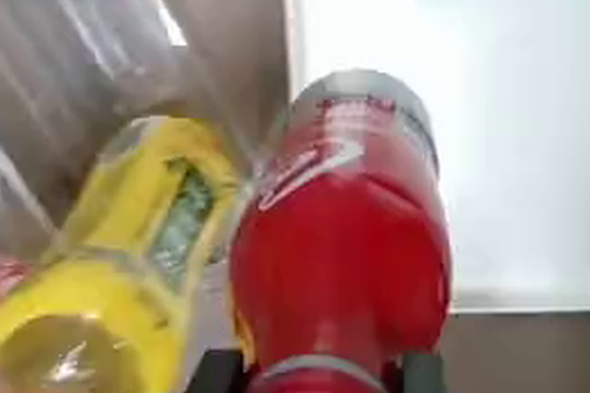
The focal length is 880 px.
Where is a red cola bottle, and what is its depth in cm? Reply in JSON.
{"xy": [348, 214], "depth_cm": 17.9}
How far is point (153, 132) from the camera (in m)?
0.42
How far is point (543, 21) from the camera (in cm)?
42.9
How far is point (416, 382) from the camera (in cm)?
13.6
